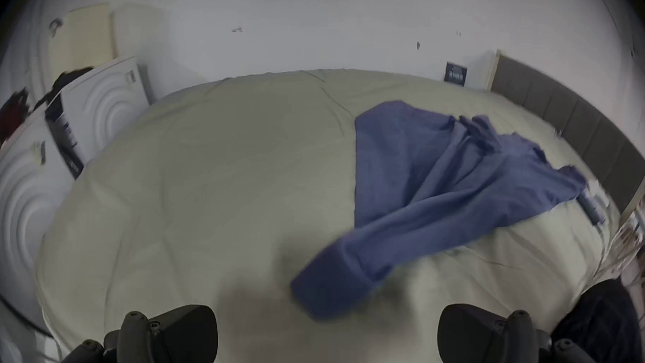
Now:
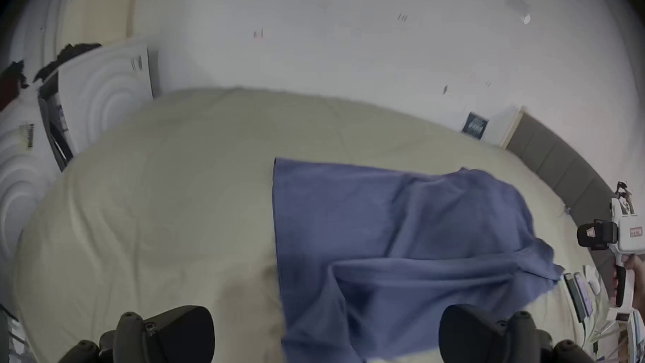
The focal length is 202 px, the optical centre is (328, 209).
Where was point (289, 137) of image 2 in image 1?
[285, 97]
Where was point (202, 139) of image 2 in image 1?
[204, 116]
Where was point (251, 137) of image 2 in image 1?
[250, 105]
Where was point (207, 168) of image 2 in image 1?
[214, 130]
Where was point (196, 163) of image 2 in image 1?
[202, 130]
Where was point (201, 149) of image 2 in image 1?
[205, 122]
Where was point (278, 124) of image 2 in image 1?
[272, 93]
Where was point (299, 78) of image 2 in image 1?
[282, 57]
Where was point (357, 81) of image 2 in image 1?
[338, 48]
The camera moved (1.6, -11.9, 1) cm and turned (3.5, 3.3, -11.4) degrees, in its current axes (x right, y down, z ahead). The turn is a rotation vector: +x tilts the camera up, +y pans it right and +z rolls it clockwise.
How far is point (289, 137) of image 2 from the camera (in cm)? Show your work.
In image 1: (285, 97)
Lens distortion: too large to triangulate
Estimated depth ≈ 54.6 cm
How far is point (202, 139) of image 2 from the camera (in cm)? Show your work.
In image 1: (204, 116)
Lens distortion: too large to triangulate
Estimated depth ≈ 47.9 cm
